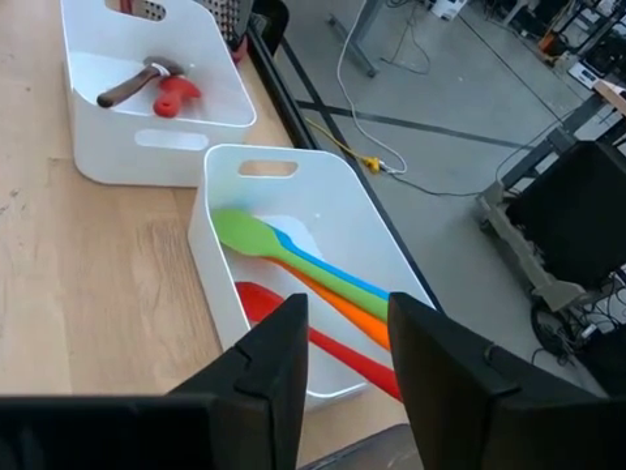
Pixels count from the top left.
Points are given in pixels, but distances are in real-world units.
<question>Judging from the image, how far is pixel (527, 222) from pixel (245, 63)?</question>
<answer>1984 millimetres</answer>
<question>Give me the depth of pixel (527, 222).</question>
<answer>2158 millimetres</answer>
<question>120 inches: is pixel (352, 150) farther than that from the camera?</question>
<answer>no</answer>
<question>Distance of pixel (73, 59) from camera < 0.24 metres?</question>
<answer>no</answer>
